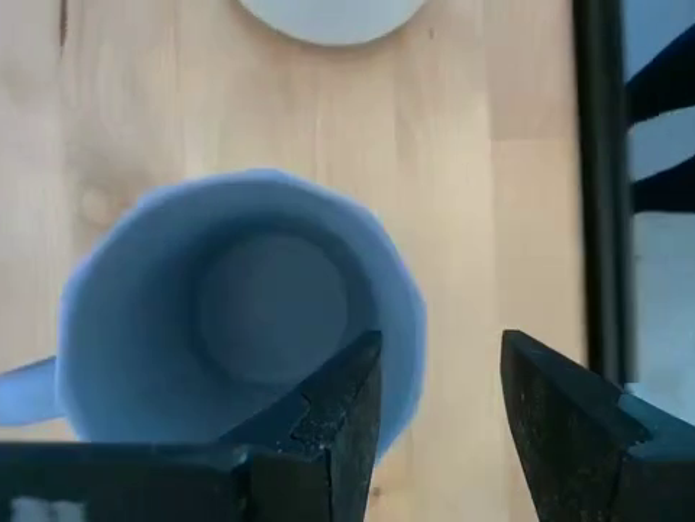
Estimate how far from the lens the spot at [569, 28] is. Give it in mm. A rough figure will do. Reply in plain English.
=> Roughly 242 millimetres.
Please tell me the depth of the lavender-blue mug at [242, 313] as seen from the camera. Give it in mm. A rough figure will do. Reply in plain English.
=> 212 millimetres or so.
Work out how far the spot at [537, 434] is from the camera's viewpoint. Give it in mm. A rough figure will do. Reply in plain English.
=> Close to 80 millimetres.
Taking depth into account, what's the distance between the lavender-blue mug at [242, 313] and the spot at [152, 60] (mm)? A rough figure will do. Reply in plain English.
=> 119 millimetres
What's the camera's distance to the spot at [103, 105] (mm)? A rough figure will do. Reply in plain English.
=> 214 millimetres from the camera.
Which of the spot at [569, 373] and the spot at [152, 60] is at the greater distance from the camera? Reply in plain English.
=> The spot at [152, 60] is more distant.
